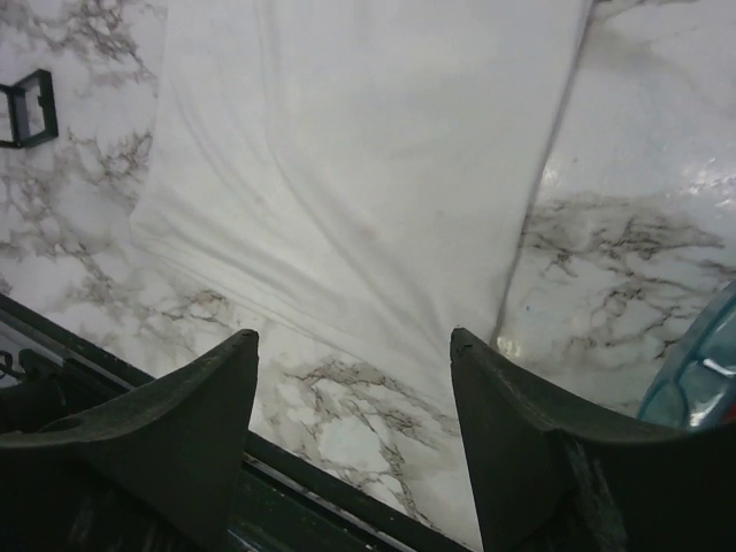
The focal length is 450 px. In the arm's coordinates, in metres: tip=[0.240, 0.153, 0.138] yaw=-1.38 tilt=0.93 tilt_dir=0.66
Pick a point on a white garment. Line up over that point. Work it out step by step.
White garment: at (351, 146)
Going straight down, the gripper lands at: (476, 297)
Gap right in the image ≈ -0.083 m
Gap up in the image ≈ 0.093 m
Image right, in the arm's axes = (cos(yaw), sin(yaw)) = (cos(-1.38), sin(-1.38)) = (0.190, -0.982)
Image up, in the arm's axes = (-sin(yaw), cos(yaw)) = (0.982, 0.190)
Move = gap right × image right + gap up × image up = -0.083 × (0.190, -0.982) + 0.093 × (0.982, 0.190) = (0.076, 0.099) m
Target = tip + move = (0.240, 0.153) + (0.076, 0.099) = (0.316, 0.252) m
Distance to move = √(0.076² + 0.099²) = 0.125 m
Lined up before the move (within 0.02 m)? 0.125 ≥ 0.02, so no
